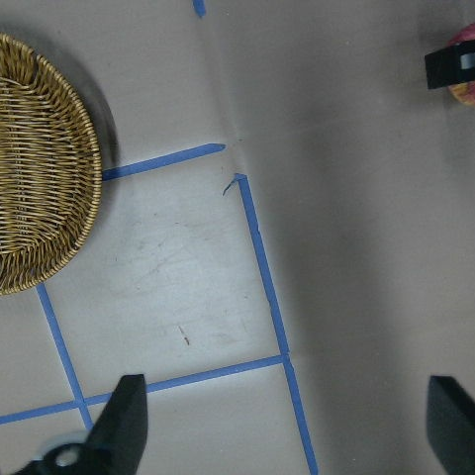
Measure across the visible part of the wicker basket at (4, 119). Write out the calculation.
Actual span ≈ 23.4 cm
Opposite edges: (10, 38), (10, 292)
Apparent span = 292 − 38 = 254 px
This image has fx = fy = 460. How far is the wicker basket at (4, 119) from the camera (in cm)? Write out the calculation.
Depth = focal length × actual span ÷ apparent span = 460 × 23.4 ÷ 254 = 42.4 cm
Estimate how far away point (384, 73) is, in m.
0.436
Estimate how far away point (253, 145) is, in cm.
45.4
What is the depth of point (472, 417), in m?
0.114
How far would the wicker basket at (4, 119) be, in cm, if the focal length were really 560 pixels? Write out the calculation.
Depth = focal length × actual span ÷ apparent span = 560 × 23.4 ÷ 254 = 51.6 cm
